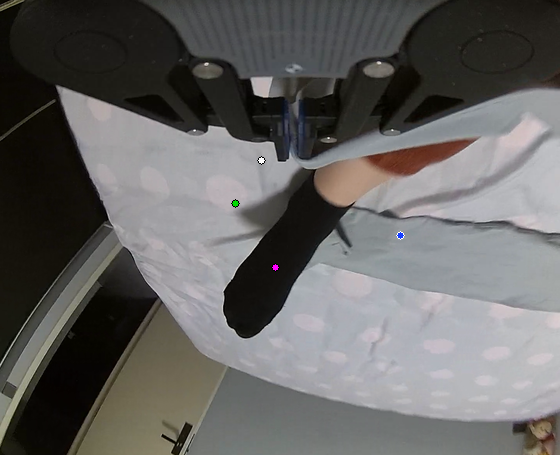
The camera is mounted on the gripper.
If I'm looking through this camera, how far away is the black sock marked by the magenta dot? 34 centimetres.
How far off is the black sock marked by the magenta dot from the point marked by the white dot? 14 centimetres.
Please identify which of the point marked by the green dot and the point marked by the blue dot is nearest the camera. The point marked by the blue dot.
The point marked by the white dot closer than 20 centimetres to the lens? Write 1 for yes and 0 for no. 0
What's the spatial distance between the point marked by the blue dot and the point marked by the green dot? 24 centimetres.
